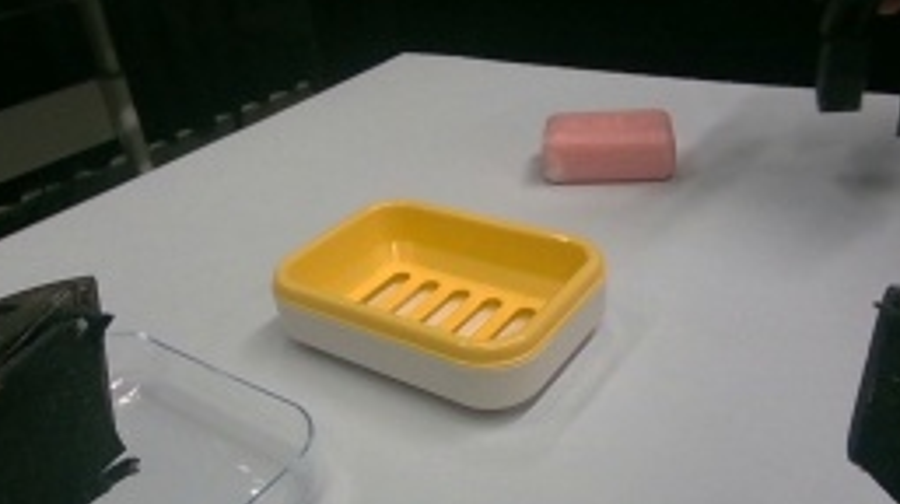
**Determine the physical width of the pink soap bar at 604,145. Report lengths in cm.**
About 4.0 centimetres, judging by the image.

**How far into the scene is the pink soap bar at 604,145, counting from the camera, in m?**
0.443 metres, roughly.

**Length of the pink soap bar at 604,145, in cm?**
I'd put the pink soap bar at 604,145 at 7.4 centimetres.

